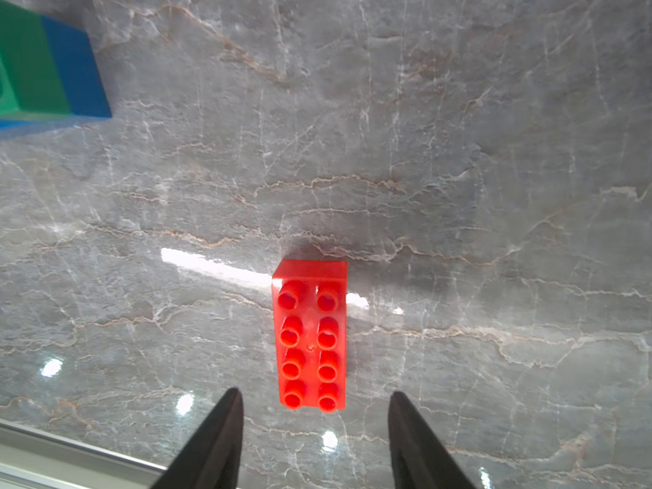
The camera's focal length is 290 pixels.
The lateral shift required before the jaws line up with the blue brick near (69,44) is 10 cm to the left.
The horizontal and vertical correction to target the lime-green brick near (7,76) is 10 cm to the left and 9 cm up.
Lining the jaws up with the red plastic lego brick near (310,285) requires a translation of 0 cm to the left and 2 cm up.
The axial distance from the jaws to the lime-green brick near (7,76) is 4 cm.
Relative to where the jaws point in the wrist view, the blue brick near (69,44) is 10 cm up.
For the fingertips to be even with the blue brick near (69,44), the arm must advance 7 cm.
